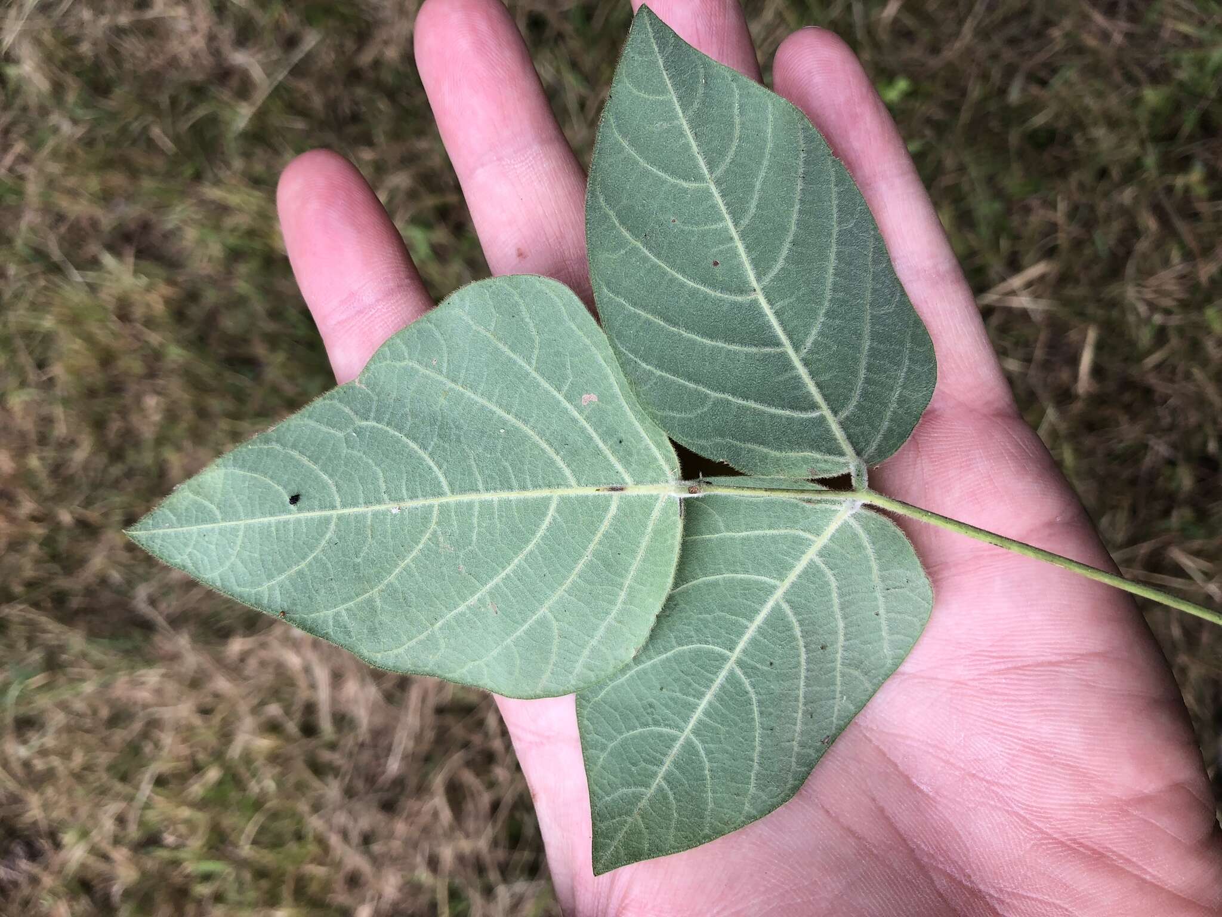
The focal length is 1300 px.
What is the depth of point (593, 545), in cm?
18.4
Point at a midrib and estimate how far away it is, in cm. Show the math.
Position in the image: (431, 501)
Edge pixels: (133, 531), (681, 482)
Size in pixels = √((681 - 133)² + (531 - 482)²) = 550 px
Actual size ≈ 7.8 cm
Distance from the camera = focal length × actual size / size in pixels = 1300 × 7.8 / 550 = 18.4 cm
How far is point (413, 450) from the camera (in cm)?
18.2
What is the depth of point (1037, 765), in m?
0.201
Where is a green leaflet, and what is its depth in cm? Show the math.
Position in the image: (451, 501)
Edge pixels: (138, 541), (676, 472)
Size in pixels = √((676 - 138)² + (541 - 472)²) = 542 px
Actual size ≈ 7.7 cm
Distance from the camera = focal length × actual size / size in pixels = 1300 × 7.7 / 542 = 18.5 cm
